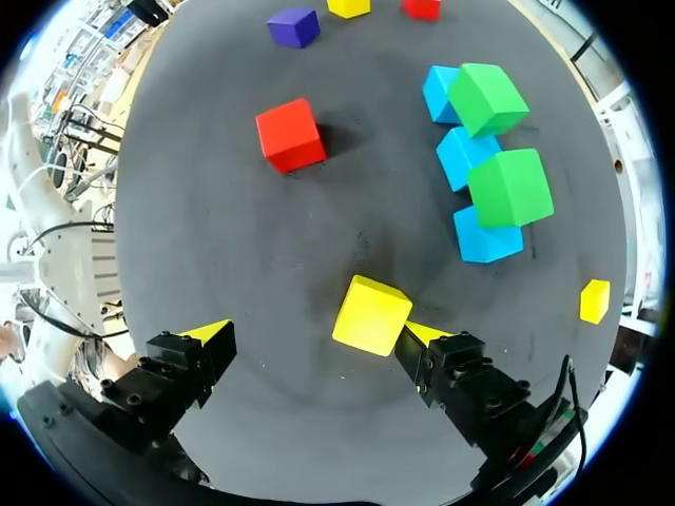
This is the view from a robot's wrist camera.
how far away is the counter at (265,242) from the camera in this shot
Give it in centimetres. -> 13.6 cm.
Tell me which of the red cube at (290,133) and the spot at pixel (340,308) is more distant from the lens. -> The spot at pixel (340,308).
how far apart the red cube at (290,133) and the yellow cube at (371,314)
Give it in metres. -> 0.097 m.
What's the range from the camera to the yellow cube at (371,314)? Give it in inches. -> 3.7 in.
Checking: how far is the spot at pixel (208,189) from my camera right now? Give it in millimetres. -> 143 mm.
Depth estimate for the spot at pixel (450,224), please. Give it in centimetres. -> 11.8 cm.
